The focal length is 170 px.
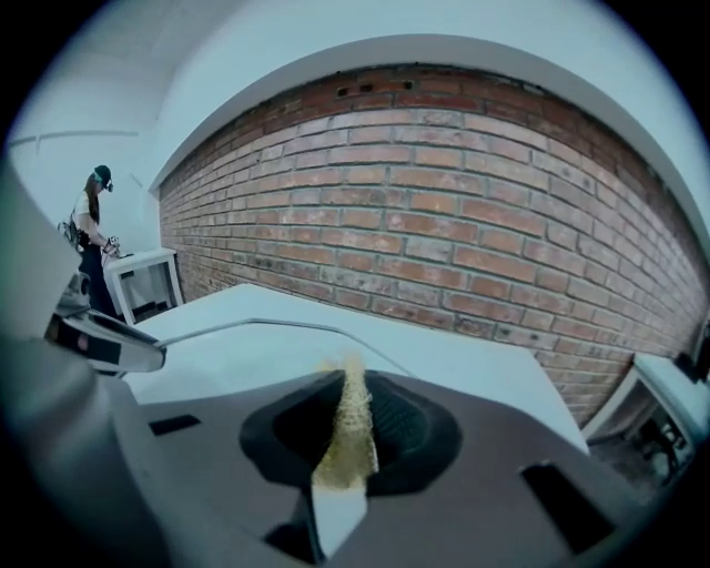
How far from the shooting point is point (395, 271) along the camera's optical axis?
1.429 ft

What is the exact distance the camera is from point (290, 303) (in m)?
0.40

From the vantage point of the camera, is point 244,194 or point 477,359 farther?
point 244,194

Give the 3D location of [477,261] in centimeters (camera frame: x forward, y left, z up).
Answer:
(35.6, -29.5, 6.3)

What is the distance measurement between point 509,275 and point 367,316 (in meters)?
0.37

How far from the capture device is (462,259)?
369 mm

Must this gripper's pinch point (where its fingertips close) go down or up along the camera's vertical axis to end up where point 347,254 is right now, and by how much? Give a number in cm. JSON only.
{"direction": "up", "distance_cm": 14.5}

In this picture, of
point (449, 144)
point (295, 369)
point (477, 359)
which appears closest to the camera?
point (295, 369)

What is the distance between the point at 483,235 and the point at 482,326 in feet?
0.79

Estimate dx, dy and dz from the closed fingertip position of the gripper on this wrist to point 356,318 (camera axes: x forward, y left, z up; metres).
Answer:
(0.256, -0.007, -0.017)

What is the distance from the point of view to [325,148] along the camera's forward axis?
402 millimetres

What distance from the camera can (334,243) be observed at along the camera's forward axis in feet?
1.55

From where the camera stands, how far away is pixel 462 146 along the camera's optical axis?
0.29 m

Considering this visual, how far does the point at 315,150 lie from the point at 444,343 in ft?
1.99

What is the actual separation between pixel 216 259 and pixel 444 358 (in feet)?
3.37

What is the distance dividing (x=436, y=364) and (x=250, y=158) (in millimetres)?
874

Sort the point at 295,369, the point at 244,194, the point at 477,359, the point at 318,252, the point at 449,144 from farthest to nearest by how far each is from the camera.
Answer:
the point at 244,194 → the point at 318,252 → the point at 449,144 → the point at 477,359 → the point at 295,369

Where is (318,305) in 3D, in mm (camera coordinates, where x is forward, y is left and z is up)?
(407, 93, -46)

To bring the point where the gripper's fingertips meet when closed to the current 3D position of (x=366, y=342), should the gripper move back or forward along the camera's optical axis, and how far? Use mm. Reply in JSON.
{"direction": "forward", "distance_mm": 182}

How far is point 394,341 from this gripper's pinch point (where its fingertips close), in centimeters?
21.2

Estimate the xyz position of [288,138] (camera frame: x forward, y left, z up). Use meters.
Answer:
(0.427, 0.225, 0.495)

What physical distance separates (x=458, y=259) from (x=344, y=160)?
40.0cm

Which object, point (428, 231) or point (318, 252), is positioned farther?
point (318, 252)

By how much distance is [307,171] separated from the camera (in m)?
0.44

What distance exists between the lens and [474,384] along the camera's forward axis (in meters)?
0.20

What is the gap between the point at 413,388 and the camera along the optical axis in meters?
0.08

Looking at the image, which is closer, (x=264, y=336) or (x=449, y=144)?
(x=264, y=336)
